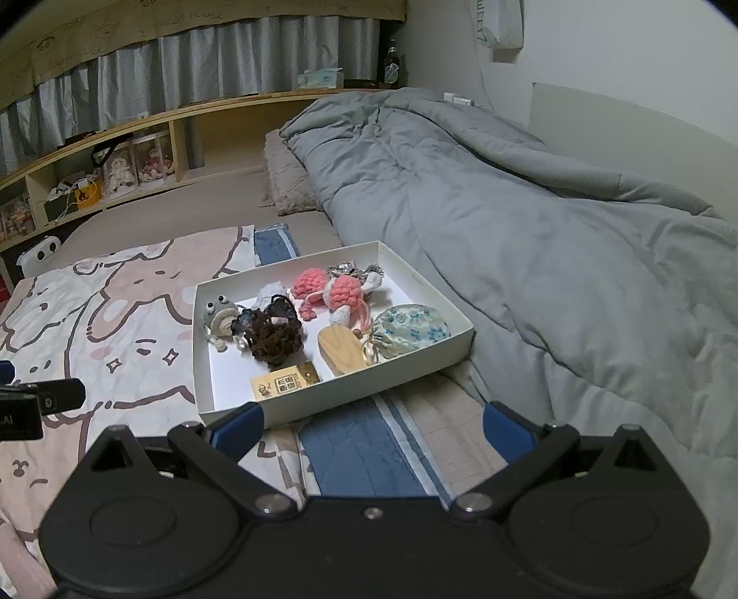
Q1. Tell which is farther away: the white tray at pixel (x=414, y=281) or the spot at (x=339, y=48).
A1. The spot at (x=339, y=48).

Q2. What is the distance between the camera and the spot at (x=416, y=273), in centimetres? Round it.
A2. 49 centimetres.

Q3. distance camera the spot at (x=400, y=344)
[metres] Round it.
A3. 0.40 metres.

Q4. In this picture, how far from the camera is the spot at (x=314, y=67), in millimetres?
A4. 1215 millimetres.

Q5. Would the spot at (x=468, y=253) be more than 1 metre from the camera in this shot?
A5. No.

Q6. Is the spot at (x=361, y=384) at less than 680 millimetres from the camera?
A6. Yes.

